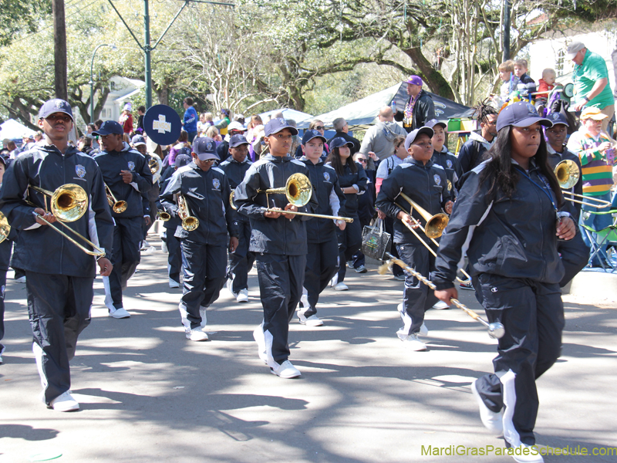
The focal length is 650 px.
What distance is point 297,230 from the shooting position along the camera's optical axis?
5541 millimetres

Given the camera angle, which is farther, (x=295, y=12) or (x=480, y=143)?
(x=295, y=12)

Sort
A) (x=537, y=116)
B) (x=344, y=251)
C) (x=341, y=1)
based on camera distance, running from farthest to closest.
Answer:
(x=341, y=1) > (x=344, y=251) > (x=537, y=116)

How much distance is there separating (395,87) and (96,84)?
36.5 metres

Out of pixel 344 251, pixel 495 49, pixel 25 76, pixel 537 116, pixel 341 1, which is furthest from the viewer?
pixel 25 76

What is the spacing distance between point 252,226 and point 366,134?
546cm

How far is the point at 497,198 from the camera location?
144 inches

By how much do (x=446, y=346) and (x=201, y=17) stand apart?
27.2 metres

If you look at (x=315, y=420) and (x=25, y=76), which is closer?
(x=315, y=420)

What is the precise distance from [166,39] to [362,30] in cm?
1269

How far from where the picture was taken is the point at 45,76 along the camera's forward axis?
44.7 metres

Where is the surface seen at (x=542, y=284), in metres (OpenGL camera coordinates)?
(1.35, -0.30, -3.69)

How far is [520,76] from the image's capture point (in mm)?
11469

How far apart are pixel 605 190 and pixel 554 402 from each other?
17.1ft

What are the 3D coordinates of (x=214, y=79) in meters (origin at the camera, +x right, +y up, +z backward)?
(-4.69, 7.56, -32.11)

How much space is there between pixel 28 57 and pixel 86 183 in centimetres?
4440

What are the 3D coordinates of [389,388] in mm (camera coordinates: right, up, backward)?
(623, -1214, -4982)

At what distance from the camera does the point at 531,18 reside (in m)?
22.3

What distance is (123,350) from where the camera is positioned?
6246 millimetres

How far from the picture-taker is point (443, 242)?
386 cm

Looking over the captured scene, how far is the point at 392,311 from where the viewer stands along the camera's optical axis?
7843 mm

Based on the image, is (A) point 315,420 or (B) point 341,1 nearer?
(A) point 315,420

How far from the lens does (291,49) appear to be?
2719cm
